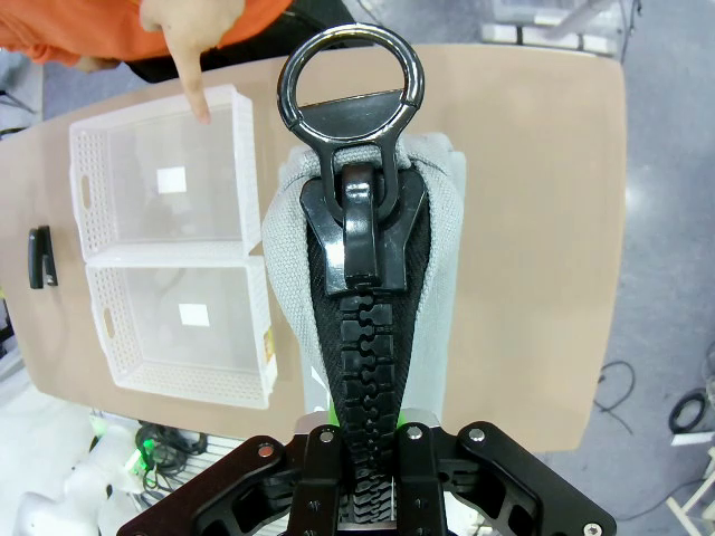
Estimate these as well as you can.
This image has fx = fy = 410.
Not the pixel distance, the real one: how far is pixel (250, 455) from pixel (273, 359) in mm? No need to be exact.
about 501 mm
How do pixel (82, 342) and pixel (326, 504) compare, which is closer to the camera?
pixel (326, 504)
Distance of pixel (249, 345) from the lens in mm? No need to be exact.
about 593 mm
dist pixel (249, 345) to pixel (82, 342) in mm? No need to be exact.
about 388 mm
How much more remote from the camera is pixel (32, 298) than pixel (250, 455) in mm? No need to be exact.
about 556 mm
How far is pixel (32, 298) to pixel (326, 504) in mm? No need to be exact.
about 891 mm
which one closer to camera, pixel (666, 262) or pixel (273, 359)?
pixel (273, 359)
